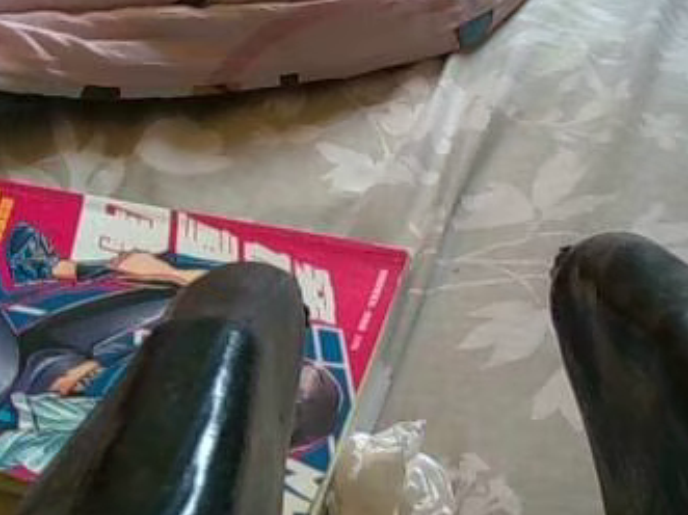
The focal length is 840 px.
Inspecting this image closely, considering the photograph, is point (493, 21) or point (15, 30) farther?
point (493, 21)

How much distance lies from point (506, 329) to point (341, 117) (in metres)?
0.171

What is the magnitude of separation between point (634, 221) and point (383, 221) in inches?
4.81

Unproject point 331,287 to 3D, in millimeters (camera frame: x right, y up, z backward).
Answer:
(-5, -13, -358)

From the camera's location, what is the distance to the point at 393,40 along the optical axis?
0.478 meters

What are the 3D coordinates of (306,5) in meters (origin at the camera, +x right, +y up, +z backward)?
(-0.019, 0.131, -0.450)

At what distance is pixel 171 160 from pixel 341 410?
0.626 ft

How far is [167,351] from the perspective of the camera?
73 mm

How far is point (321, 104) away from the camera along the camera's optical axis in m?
0.473

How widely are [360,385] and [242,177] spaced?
0.506 ft

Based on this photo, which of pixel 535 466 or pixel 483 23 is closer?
pixel 535 466

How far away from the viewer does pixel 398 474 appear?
284 mm

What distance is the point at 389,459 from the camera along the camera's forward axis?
0.286 meters

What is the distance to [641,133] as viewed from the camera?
44.7 centimetres

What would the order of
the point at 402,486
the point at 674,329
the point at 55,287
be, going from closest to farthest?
the point at 674,329
the point at 402,486
the point at 55,287

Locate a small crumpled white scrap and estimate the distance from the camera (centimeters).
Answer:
(387,497), 28.3 centimeters

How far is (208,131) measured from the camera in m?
0.459

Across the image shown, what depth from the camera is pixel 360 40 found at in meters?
0.469
